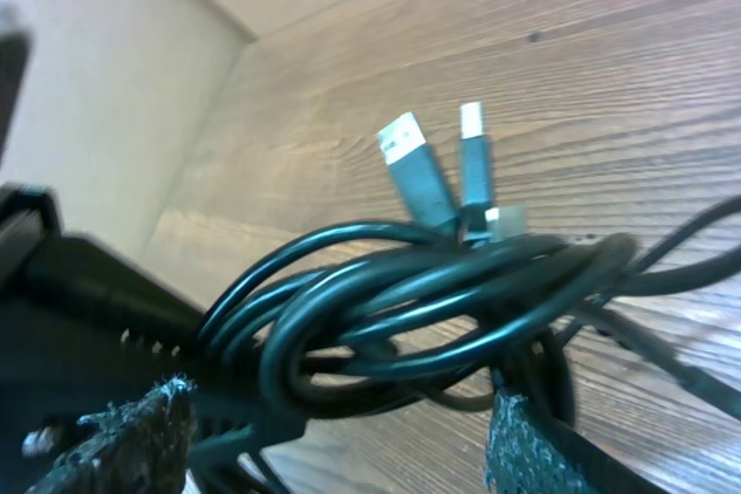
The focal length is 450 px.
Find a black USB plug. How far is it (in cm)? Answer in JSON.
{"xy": [412, 165], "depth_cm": 12.9}
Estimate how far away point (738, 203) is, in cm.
23.3
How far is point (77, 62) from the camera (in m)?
0.758
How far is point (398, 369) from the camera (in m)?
0.094
